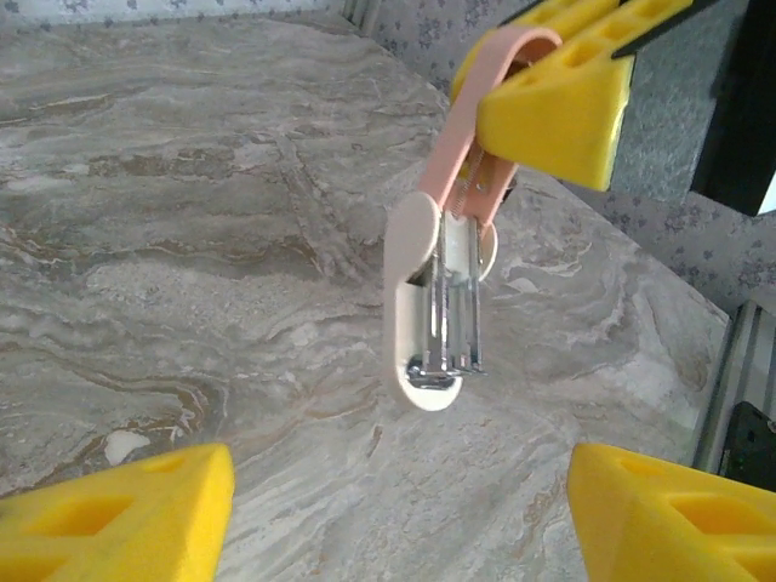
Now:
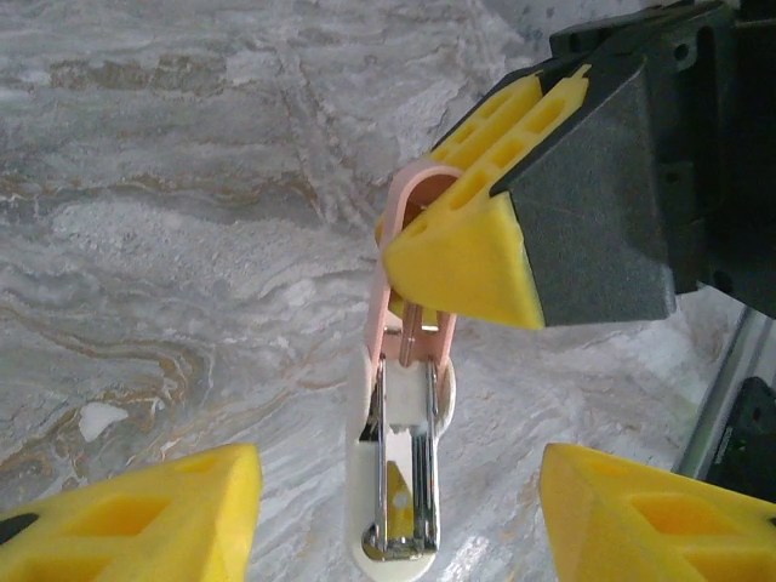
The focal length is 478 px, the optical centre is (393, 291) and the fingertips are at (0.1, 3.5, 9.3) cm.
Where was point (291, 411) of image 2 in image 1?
[300, 438]
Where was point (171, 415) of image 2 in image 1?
[189, 441]
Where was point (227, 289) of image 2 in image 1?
[238, 332]
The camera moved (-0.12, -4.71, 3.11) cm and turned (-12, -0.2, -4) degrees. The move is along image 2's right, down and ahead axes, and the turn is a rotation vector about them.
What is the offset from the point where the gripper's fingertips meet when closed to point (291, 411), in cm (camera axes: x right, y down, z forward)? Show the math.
Match in image 1: (300, 438)
Lens distortion: small
With the camera's turn undone = (300, 438) rotated by (12, 0.2, 4) degrees = (299, 327)
Shift in y = 327 - 411 = -84 px
Pixels from centre = 327 - 291 = 36 px
Depth = (focal length * move down - pixels from centre * move ahead) / shift = (478 * (-4.71) - 36 * 3.11) / (-84) = (-2251.38 - 111.96) / (-84) = -2363.34 / (-84) = 28.1 cm
Right of the camera = (x - centre x) * depth / focal length = (291 - 393) * 28.1 / 478 = -6.0 cm
Down from the camera = (y - centre y) * depth / focal length = (411 - 291) * 28.1 / 478 = 7.1 cm
From the fingertips = (right, down, depth) - fingertips = (-6.0, 7.1, 28.1) - (0.1, 3.5, 9.3) = (-6.1, 3.6, 18.8) cm
Between the fingers? no
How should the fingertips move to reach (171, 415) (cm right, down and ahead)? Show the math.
Match in image 1: (189, 441)
Lens distortion: small
With the camera's turn undone = (189, 441) rotated by (12, 0.2, 4) degrees = (193, 323)
Shift in y = 323 - 415 = -92 px
Pixels from centre = 323 - 291 = 32 px
Depth = (focal length * move down - pixels from centre * move ahead) / shift = (478 * (-4.71) - 32 * 3.11) / (-92) = (-2251.38 - 99.52) / (-92) = -2350.9 / (-92) = 25.6 cm
Right of the camera: about -12.0 cm
Down from the camera: about 6.7 cm
From the fingertips = (right, down, depth) - fingertips = (-12.0, 6.7, 25.6) - (0.1, 3.5, 9.3) = (-12.1, 3.2, 16.3) cm
Between the fingers? no
